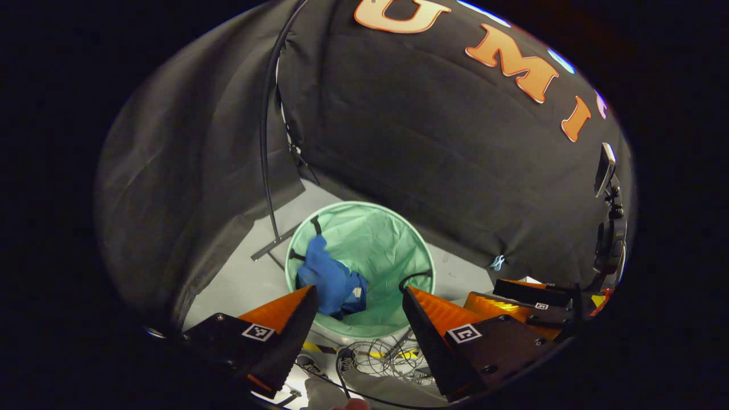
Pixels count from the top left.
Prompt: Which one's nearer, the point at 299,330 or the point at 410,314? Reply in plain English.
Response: The point at 299,330 is nearer.

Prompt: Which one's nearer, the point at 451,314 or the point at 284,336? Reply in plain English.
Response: The point at 284,336 is nearer.

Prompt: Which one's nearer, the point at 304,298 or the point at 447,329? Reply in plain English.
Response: The point at 447,329 is nearer.

